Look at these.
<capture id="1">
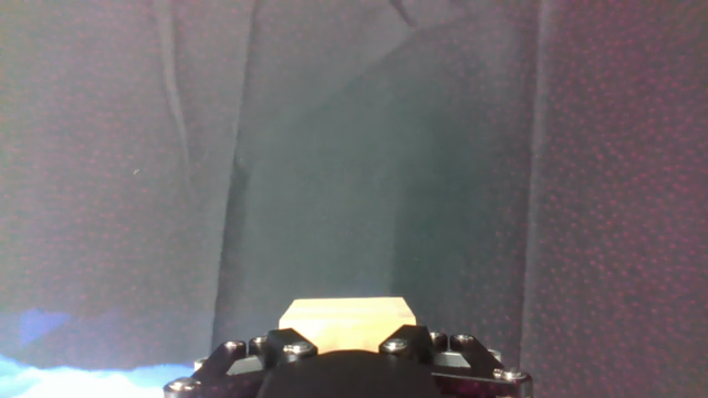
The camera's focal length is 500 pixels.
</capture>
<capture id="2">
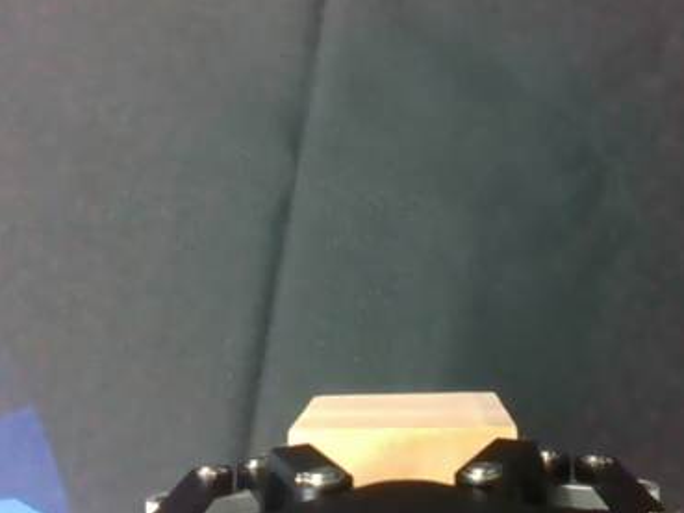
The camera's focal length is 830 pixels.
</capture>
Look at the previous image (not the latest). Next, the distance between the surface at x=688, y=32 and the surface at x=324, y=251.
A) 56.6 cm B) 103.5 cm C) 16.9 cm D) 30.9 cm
D
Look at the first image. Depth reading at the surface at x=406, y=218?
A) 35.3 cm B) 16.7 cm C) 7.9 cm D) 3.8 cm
A
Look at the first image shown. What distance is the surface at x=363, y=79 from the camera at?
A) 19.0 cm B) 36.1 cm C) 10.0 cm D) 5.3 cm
B
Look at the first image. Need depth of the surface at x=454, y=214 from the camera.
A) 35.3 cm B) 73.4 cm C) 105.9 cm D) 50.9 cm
A
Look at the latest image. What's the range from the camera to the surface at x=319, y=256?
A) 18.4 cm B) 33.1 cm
B
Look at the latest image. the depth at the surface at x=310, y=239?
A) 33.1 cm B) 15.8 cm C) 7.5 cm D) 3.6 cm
A
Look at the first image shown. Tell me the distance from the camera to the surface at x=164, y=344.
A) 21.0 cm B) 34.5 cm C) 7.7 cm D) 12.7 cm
B
